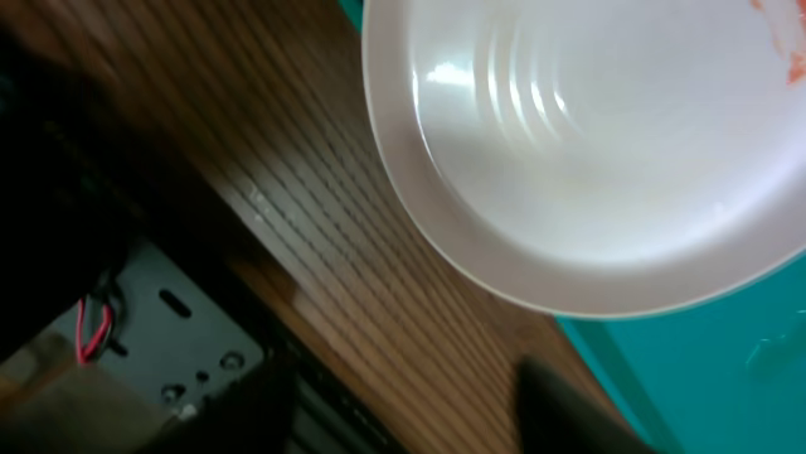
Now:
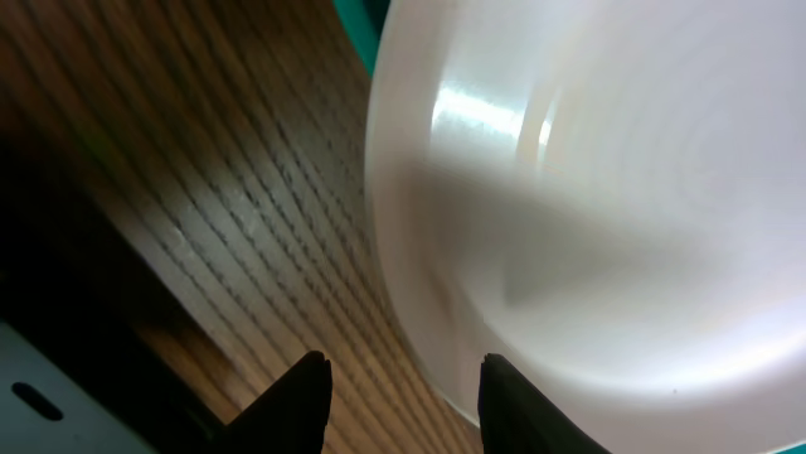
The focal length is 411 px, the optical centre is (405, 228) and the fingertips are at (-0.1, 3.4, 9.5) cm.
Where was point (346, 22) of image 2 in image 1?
[346, 7]
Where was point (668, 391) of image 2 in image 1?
[635, 260]
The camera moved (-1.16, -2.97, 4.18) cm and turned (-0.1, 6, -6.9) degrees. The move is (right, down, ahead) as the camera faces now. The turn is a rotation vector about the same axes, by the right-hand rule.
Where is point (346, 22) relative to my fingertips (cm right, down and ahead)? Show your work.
In image 1: (346, 7)
Lens distortion: small
Without the rotation = (346, 7) rotated by (0.1, -6, 6.9) degrees = (329, -6)
Disparity in y = -6 - 22 = -28 px
Pixels from centre = -6 - 228 = -234 px
Depth = (focal length * move down - pixels from centre * move ahead) / disparity = (411 * (-2.97) - (-234) * 4.18) / (-28) = (-1220.67 - (-978.12)) / (-28) = -242.55 / (-28) = 8.7 cm
Right of the camera = (x - centre x) * depth / focal length = (346 - 405) * 8.7 / 411 = -1.2 cm
Down from the camera = (y - centre y) * depth / focal length = (22 - 228) * 8.7 / 411 = -4.4 cm
Offset = (right, down, depth) - fingertips = (-1.2, -4.4, 8.7) - (-0.1, 3.4, 9.5) = (-1.1, -7.8, -0.8) cm
Is that point where the fingertips would close? no
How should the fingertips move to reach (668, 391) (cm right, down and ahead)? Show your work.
In image 1: (635, 260)
Lens distortion: small
Without the rotation = (635, 260) rotated by (0.1, -6, 6.9) degrees = (576, 281)
Disparity in y = 281 - 391 = -110 px
Pixels from centre = 281 - 228 = 53 px
Depth = (focal length * move down - pixels from centre * move ahead) / disparity = (411 * (-2.97) - 53 * 4.18) / (-110) = (-1220.67 - 221.54) / (-110) = -1442.21 / (-110) = 13.1 cm
Right of the camera: about 8.5 cm
Down from the camera: about 5.3 cm
Offset = (right, down, depth) - fingertips = (8.5, 5.3, 13.1) - (-0.1, 3.4, 9.5) = (8.6, 1.9, 3.6) cm
Is that point where the fingertips would close? no
